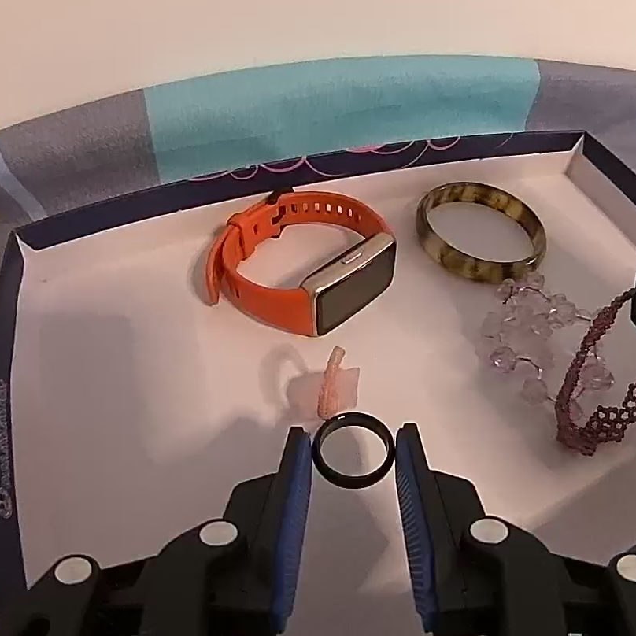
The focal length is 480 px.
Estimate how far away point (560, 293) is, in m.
0.20
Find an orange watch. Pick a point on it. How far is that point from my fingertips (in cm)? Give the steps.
Where the fingertips would meet: at (348, 444), depth ≈ 13.1 cm
Orange watch: at (343, 285), depth ≈ 16.3 cm
Ahead = object depth - fingertip depth = 16.3 - 13.1 = 3.2 cm
Right of the fingertips ≈ -0.2 cm
Down from the fingertips ≈ -4.6 cm
Distance = sqrt(ahead^2 + right^2 + down^2) = sqrt(3.2^2 + (-0.2)^2 + (-4.6)^2) = 5.6 cm
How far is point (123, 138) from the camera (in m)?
0.21
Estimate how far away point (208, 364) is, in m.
0.16
